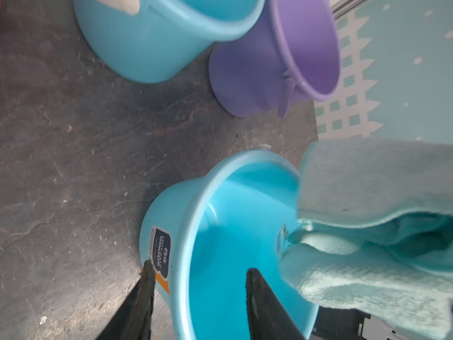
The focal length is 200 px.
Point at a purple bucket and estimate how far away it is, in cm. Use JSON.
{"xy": [278, 67], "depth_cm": 28.7}
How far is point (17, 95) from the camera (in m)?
0.242
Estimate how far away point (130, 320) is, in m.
0.062
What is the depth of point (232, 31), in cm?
20.3
